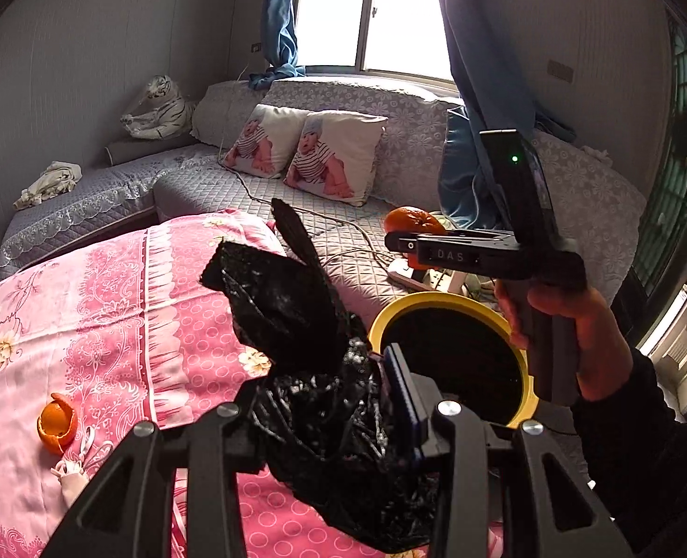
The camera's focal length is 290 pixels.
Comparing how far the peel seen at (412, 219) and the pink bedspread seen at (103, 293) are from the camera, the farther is the pink bedspread.
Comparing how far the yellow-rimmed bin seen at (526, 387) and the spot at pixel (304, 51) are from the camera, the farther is the spot at pixel (304, 51).
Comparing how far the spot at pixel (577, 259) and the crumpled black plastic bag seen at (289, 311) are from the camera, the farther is the spot at pixel (577, 259).
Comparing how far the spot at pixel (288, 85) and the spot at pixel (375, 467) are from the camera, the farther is the spot at pixel (288, 85).
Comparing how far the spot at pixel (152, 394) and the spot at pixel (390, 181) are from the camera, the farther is the spot at pixel (390, 181).
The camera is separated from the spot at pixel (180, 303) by 34 cm.
